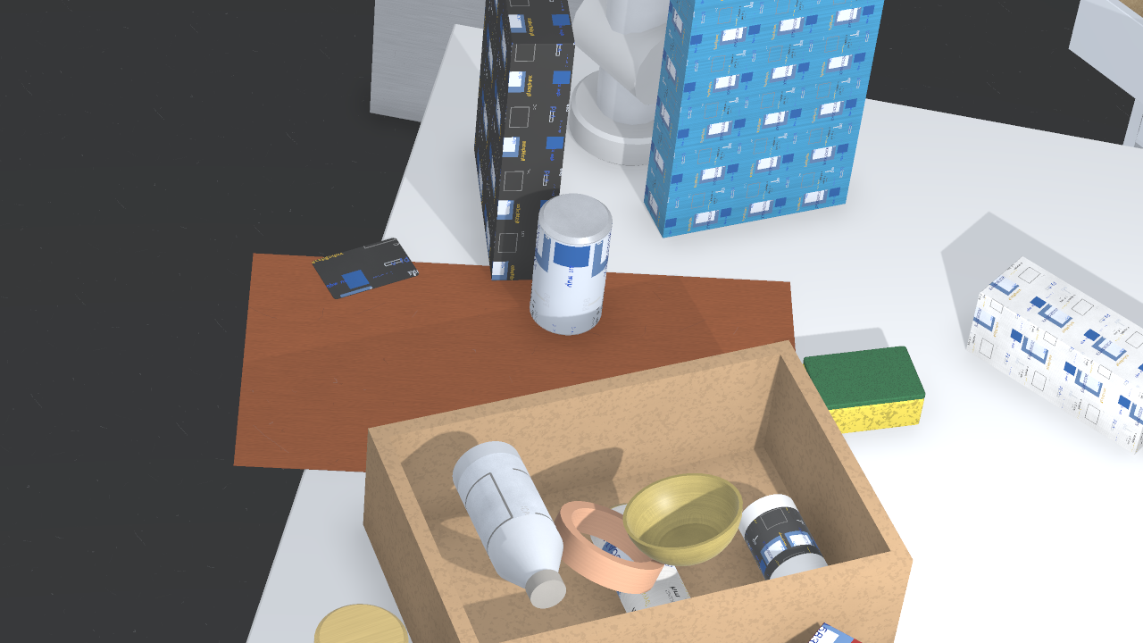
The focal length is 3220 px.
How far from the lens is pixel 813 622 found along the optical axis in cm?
262.0

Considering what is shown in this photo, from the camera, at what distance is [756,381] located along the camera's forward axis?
9.113 ft

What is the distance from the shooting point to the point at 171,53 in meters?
4.47

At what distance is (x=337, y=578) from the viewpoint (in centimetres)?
270.3

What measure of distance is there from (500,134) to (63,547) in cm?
117.8

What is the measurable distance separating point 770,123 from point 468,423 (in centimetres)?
47.7

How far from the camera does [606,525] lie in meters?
2.67

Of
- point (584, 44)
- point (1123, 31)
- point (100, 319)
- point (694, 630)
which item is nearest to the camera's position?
point (694, 630)

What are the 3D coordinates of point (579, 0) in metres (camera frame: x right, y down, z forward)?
(0.011, -0.420, 4.210)

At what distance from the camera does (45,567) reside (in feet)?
12.47

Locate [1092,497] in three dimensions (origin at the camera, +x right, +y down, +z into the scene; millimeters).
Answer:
(459, 155, 2838)

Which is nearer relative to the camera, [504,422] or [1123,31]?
[504,422]

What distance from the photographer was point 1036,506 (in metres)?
2.83

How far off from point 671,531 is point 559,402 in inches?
5.88

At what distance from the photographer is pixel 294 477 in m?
3.93

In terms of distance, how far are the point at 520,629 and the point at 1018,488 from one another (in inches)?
18.86

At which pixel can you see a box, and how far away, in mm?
(521, 124), 2836 mm

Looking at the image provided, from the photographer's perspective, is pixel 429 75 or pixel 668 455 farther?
pixel 429 75

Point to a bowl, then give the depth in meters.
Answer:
(684, 518), 2.659 meters
